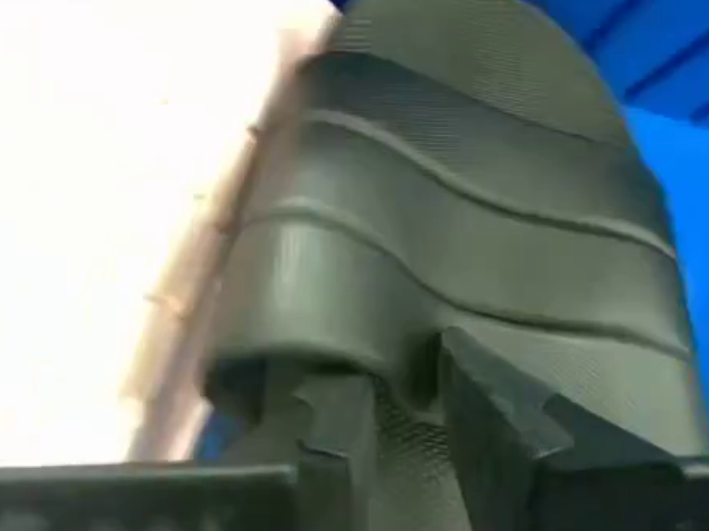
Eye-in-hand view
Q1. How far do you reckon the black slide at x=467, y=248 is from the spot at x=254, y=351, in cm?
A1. Approximately 5.0 cm.

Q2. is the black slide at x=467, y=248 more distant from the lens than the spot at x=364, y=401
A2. yes

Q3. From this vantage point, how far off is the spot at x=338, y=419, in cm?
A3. 6.7 cm from the camera.

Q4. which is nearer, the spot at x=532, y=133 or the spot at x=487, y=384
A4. The spot at x=487, y=384 is closest.

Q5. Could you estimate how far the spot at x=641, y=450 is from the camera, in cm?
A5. 6.0 cm from the camera.

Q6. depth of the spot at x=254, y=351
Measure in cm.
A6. Depth: 9.0 cm.

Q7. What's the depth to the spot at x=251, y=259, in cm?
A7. Roughly 9.7 cm from the viewpoint.

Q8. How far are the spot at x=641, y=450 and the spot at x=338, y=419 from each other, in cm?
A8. Around 3.7 cm, point to point.

